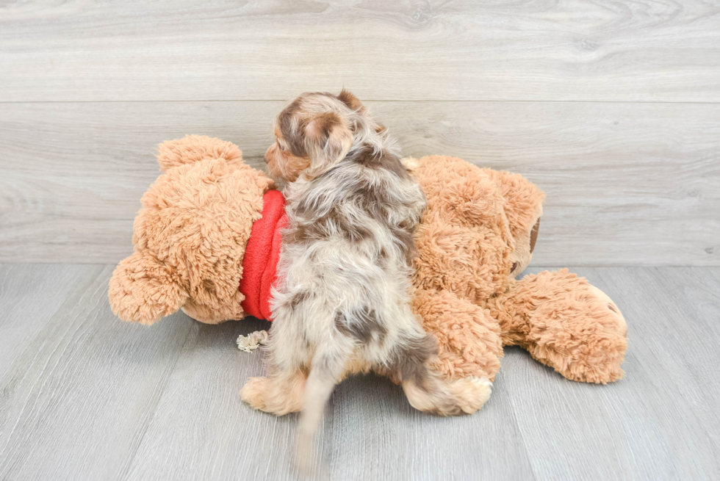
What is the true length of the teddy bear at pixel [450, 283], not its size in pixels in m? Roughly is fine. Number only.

0.38

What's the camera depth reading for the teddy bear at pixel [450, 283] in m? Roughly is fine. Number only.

0.48

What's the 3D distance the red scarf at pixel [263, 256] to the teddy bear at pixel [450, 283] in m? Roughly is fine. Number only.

0.15

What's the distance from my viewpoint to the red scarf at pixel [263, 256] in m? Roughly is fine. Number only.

0.47

